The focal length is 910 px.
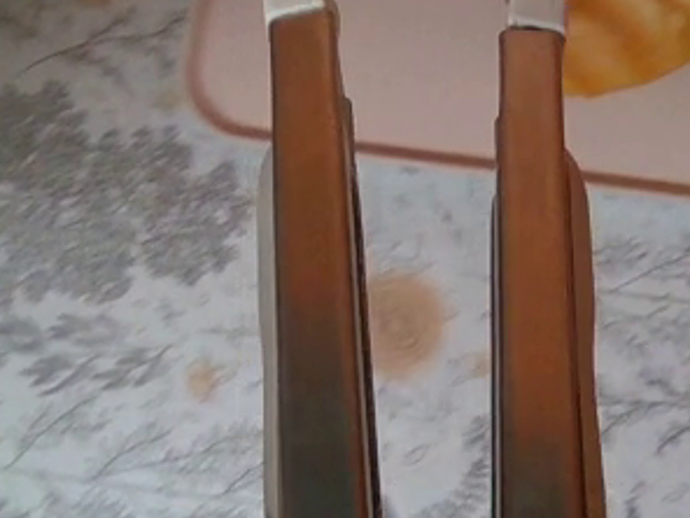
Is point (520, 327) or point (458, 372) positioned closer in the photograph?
point (520, 327)

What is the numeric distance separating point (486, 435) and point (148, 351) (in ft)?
0.504

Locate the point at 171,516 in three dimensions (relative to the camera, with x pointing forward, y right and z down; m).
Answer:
(0.396, -0.075, 0.112)

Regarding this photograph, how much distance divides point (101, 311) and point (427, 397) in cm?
15.2

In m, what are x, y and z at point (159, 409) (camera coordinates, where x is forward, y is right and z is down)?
(0.405, -0.081, 0.067)

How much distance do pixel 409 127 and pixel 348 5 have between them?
6.3 centimetres

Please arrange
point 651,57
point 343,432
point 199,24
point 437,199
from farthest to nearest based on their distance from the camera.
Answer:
point 199,24 > point 437,199 > point 651,57 > point 343,432

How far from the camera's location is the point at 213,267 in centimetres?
41.1

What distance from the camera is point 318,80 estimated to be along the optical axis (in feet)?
0.309

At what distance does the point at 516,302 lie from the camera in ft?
0.281

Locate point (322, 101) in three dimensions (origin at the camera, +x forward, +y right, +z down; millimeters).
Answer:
(93, -2, -16)

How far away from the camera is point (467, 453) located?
0.380 m

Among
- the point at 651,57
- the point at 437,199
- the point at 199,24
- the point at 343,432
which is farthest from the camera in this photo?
the point at 199,24

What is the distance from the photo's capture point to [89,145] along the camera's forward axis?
431 millimetres

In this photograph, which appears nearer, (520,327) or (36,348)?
(520,327)

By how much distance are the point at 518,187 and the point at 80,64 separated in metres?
0.384

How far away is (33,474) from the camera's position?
409mm

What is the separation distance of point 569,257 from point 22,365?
1.226ft

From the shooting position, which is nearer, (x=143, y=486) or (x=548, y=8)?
(x=548, y=8)

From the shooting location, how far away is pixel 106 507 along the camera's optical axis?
15.81 inches

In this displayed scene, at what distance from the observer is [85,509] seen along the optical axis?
15.86 inches

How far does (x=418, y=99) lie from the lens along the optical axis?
0.406 m

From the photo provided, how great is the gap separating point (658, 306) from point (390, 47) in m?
0.164
